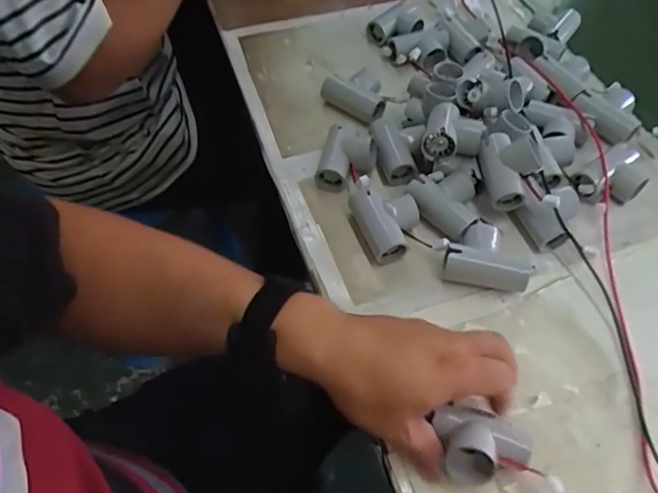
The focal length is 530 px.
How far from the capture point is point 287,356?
1.198 ft

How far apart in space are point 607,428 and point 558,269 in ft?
0.502

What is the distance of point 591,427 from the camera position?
0.422 metres

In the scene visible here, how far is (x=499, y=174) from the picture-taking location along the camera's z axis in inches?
20.90

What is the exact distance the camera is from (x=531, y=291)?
49.8 centimetres

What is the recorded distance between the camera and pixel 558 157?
1.897ft

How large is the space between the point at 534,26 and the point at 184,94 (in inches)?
21.52

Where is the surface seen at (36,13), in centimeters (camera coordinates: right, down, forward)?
(-29.0, -23.2, 52.7)

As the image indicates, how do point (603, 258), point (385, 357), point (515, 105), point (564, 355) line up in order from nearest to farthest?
point (385, 357)
point (564, 355)
point (603, 258)
point (515, 105)

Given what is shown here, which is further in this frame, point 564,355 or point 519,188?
point 519,188

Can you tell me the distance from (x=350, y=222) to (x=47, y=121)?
18.56 inches

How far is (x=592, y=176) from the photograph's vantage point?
0.558 meters

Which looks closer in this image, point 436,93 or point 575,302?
point 575,302

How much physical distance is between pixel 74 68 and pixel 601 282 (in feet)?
2.019

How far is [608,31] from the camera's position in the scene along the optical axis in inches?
50.91

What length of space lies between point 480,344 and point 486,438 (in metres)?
0.064

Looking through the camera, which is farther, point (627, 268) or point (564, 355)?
point (627, 268)

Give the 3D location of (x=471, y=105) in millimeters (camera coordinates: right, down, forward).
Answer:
(157, -155, 587)

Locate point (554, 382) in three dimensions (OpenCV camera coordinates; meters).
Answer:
(0.190, 0.115, 0.447)

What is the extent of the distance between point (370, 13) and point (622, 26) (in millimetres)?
847

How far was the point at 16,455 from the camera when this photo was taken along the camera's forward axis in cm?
24.9

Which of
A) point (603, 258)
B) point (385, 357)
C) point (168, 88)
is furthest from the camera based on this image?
point (168, 88)

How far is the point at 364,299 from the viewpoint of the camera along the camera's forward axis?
1.606ft
